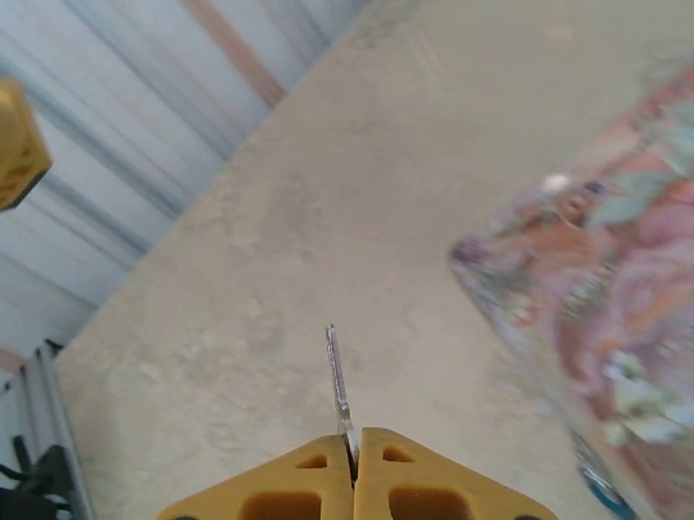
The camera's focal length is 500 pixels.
(1) the depth at the point at (587, 363) in mm?
Solution: 196 millimetres.
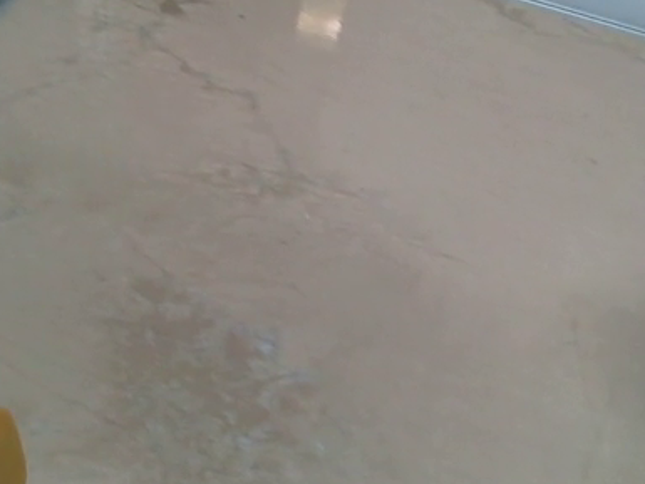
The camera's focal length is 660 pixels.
(2) the depth at the point at (441, 161) in mm?
Solution: 384 millimetres.
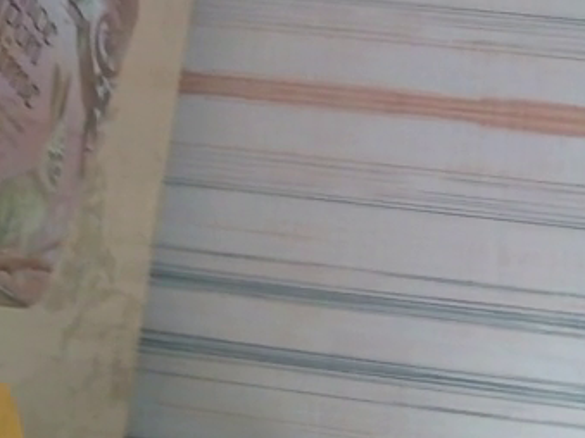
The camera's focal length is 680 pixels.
(3) the depth at the point at (33, 200) in mm?
Solution: 285 millimetres.
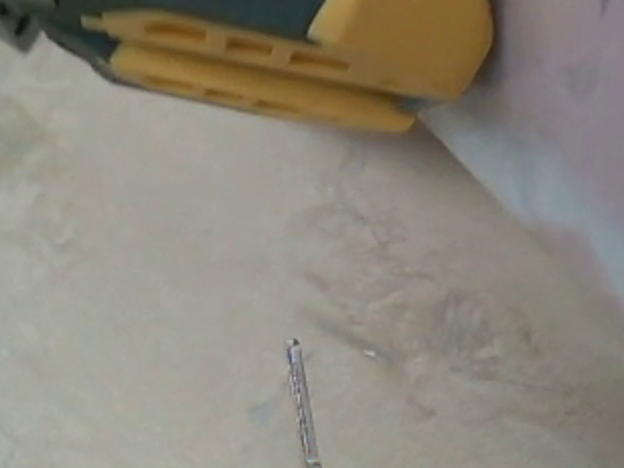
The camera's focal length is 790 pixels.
(4) the depth at the point at (35, 466) in mm?
Solution: 232 millimetres.
